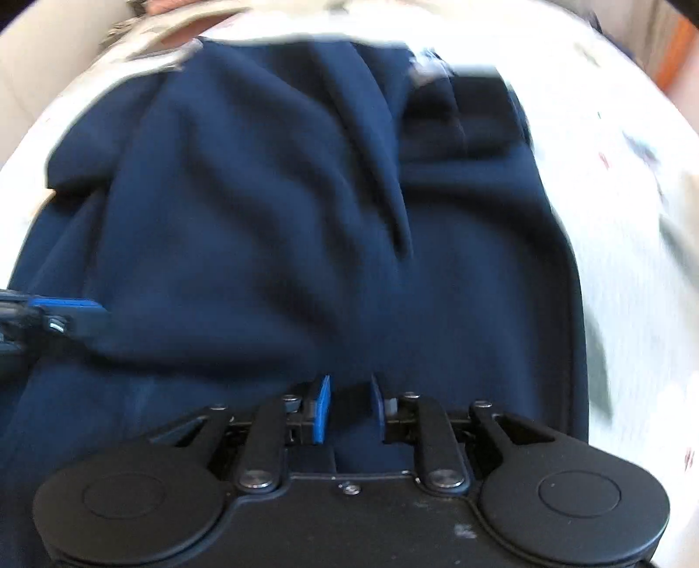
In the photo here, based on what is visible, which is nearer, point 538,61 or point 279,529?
point 279,529

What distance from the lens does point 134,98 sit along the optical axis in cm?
21.9

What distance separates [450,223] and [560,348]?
10.7 centimetres

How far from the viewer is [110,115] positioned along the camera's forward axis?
0.20 metres

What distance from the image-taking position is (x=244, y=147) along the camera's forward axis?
181 mm

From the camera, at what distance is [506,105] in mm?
210

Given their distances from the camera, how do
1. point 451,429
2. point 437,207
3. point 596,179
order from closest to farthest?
point 451,429 → point 437,207 → point 596,179

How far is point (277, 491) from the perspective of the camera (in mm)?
53

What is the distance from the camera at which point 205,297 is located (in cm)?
15.8

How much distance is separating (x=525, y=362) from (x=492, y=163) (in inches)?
5.53

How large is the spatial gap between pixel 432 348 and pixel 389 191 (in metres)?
0.09

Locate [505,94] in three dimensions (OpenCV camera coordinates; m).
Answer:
(0.126, -0.174, 0.209)

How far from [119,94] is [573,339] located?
45.4cm

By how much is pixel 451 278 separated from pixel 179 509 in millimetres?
180

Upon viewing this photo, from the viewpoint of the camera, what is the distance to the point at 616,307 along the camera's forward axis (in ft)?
0.69

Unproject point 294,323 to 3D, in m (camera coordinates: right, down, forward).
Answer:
(-0.031, 0.010, 0.166)

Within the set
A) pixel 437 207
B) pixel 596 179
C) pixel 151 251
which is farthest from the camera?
pixel 596 179

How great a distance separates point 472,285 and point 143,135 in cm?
24.6

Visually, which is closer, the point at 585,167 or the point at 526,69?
the point at 585,167

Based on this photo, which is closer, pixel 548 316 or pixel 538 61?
pixel 548 316

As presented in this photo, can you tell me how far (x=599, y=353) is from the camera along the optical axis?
19.3cm

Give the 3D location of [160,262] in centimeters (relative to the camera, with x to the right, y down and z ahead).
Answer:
(-10.8, -2.3, 15.9)

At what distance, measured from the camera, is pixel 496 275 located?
191 mm
